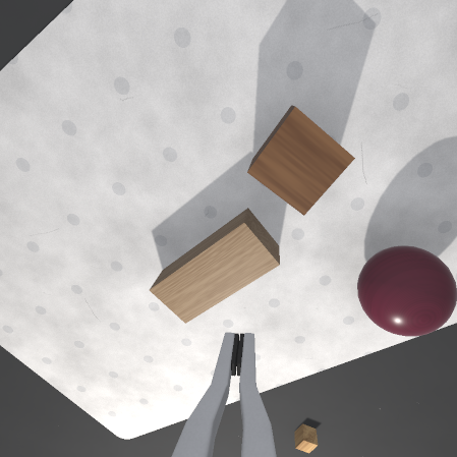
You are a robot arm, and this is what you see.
<question>What's the left-right and up-down distance between where the gripper is pointing and the block at (x=299, y=161)? Reply in plain English.</question>
<answer>3.2 centimeters to the right and 7.8 centimeters up to line up with the block at (x=299, y=161).</answer>
<question>By how much should the gripper move forward to bring its tips level with the block at (x=217, y=267)? Tell me briefly.</question>
<answer>Still 7.6 centimeters.</answer>
<question>Gripper aimed at the block at (x=217, y=267), within 5 centimeters?</question>
<answer>Yep.</answer>
